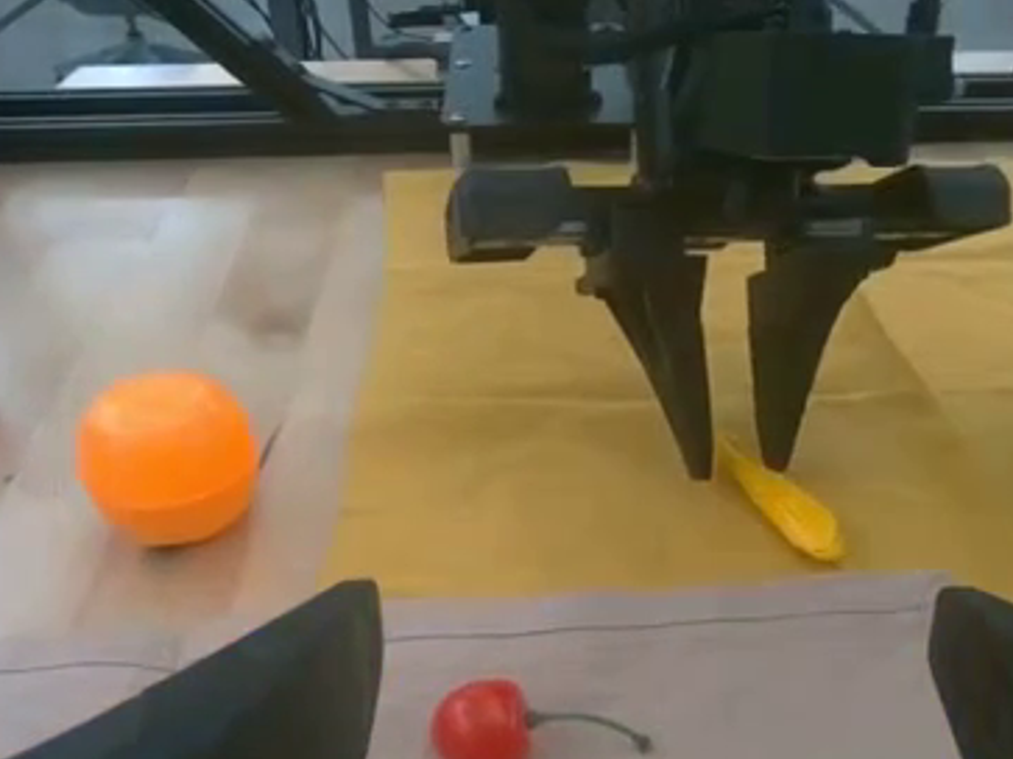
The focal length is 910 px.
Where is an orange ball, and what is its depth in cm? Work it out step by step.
Position in the image: (166, 439)
Edges: (168, 372), (168, 542)
Apparent size = 542 - 372 = 170 px
True size: about 5.3 cm
Distance from the camera = focal length * true size / apparent size = 910 * 5.3 / 170 = 28.4 cm
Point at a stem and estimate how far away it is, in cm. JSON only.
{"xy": [537, 715], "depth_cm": 23.7}
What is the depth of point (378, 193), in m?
0.494
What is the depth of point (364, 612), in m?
0.097
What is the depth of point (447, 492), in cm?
30.9
